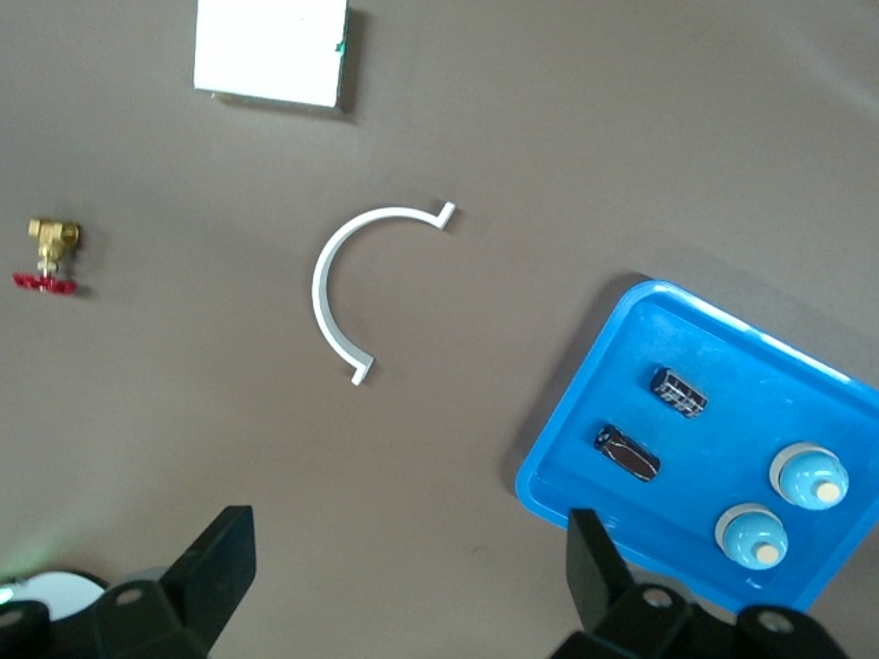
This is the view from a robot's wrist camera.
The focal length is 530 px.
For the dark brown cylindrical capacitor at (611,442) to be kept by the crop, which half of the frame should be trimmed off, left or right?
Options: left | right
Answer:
left
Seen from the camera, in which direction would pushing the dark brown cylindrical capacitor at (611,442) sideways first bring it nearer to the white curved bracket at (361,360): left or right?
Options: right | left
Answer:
left
